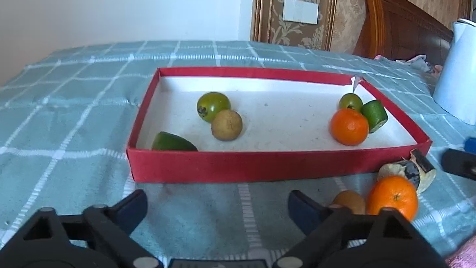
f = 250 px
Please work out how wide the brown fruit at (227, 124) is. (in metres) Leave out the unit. 0.029
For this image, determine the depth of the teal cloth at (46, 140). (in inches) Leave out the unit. 8.7
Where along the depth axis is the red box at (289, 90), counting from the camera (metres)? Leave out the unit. 0.344
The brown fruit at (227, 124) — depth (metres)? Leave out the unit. 0.221
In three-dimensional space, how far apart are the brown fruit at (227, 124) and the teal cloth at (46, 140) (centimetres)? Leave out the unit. 19.7
